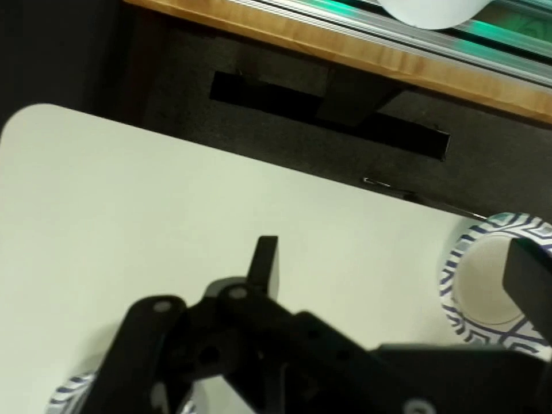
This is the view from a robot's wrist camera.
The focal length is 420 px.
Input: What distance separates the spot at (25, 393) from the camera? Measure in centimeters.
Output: 45.3 centimeters.
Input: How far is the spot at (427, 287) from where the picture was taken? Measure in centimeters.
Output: 44.3 centimeters.
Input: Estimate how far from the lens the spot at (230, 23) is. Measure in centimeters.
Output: 45.0 centimeters.
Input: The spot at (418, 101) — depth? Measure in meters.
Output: 1.148 meters.
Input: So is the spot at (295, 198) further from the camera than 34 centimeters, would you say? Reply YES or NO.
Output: YES.
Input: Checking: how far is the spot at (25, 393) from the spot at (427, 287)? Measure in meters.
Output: 0.430 meters.
